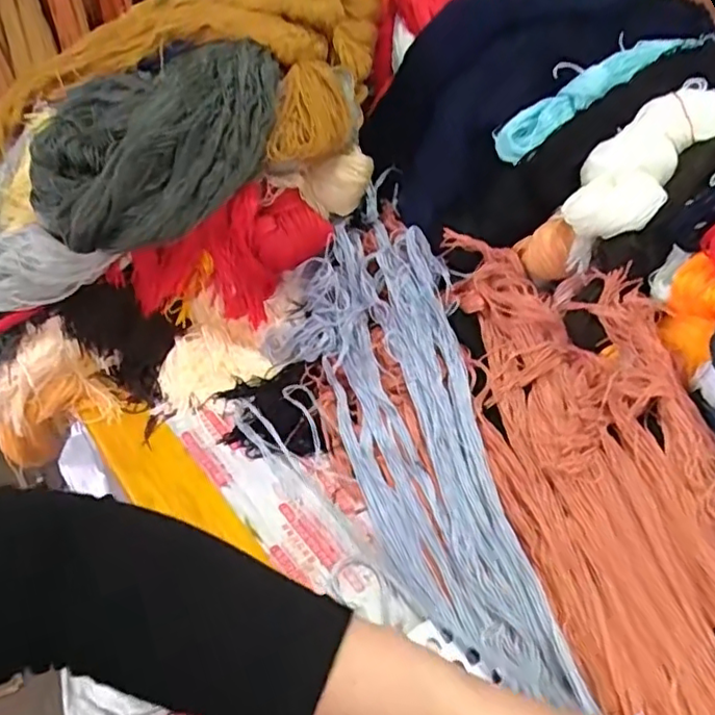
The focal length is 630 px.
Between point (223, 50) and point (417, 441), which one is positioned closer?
point (417, 441)

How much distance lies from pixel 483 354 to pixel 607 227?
145mm

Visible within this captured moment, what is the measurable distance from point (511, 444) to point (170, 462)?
0.30 meters

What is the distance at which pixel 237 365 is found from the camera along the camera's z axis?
0.66m

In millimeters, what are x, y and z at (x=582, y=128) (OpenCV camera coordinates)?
(205, -209, 578)

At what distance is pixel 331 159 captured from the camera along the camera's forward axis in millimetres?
641

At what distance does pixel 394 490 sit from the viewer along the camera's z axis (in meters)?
0.52

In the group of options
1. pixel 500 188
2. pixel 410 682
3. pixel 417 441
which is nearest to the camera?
pixel 410 682

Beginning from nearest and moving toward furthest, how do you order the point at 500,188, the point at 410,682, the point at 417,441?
the point at 410,682, the point at 417,441, the point at 500,188

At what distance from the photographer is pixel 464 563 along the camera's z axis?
0.46 metres

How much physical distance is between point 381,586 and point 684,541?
0.691ft

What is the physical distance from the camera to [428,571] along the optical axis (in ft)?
1.55

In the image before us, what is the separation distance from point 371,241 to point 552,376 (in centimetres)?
23.4

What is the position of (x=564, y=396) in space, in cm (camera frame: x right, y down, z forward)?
(16.9, 3.1, 52.2)

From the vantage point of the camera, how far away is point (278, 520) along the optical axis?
1.710 ft

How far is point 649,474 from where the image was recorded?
46.7cm

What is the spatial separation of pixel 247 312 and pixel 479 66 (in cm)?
35.9

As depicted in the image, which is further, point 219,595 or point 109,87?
point 109,87

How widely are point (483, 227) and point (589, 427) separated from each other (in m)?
0.22

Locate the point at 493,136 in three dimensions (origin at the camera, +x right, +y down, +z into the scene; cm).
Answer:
(13.3, -21.6, 61.8)

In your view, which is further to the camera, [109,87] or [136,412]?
[136,412]

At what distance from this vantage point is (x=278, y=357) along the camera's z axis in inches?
26.03

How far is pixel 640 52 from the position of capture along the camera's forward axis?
62.2cm
